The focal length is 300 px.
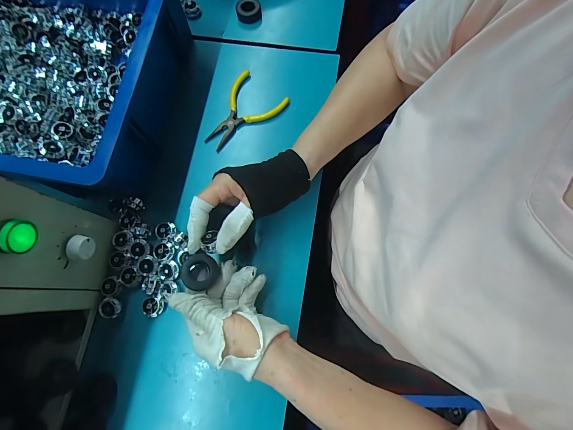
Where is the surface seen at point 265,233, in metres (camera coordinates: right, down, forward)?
(-0.027, 0.023, 0.380)

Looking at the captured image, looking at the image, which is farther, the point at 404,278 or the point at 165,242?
the point at 165,242

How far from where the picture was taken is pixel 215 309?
11.43 inches

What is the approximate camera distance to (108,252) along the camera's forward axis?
14.31 inches

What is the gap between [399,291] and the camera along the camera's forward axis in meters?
0.270

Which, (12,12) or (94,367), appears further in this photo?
(12,12)

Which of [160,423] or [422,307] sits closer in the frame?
[422,307]

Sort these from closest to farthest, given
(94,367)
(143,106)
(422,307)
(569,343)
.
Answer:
(569,343), (422,307), (94,367), (143,106)

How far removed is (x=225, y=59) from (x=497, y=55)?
0.367m

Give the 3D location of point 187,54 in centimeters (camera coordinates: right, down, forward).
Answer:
(-14.2, -23.1, 43.2)

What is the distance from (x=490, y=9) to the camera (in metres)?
0.211

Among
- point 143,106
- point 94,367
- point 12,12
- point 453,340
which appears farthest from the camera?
point 12,12

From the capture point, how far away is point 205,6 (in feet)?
1.560

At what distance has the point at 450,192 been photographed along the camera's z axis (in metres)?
0.225

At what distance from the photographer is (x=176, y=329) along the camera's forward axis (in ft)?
1.158

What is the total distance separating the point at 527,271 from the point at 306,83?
1.161ft

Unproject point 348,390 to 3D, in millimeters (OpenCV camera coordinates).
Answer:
(59, 170, 291)

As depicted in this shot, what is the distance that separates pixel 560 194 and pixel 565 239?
0.024 m

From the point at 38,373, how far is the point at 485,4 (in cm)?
53.6

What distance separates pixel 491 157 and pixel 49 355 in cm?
46.0

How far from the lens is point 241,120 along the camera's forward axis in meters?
0.416

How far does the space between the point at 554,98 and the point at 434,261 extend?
0.125 meters

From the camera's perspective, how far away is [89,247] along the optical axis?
311 mm
